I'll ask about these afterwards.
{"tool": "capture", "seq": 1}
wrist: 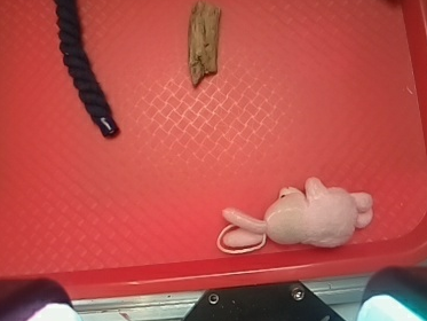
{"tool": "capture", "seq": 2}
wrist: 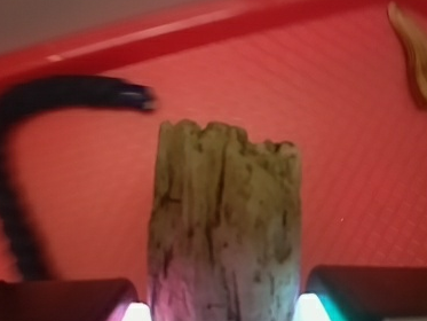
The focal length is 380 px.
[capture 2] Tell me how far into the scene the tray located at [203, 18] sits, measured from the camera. It's 20 cm away.
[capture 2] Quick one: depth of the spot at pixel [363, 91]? Roughly 22 cm.
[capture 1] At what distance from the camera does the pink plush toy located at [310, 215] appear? Approximately 25 cm.
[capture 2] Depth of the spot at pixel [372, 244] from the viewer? Somewhere near 22 cm.
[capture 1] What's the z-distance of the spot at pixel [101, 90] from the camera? Somewhere near 29 cm.
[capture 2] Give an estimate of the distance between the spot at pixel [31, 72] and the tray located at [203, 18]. Somewhere around 9 cm.
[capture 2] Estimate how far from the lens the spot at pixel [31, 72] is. Approximately 19 cm.
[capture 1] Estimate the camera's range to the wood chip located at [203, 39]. It's roughly 29 cm from the lens.
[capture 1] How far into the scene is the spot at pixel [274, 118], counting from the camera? 29 cm from the camera.
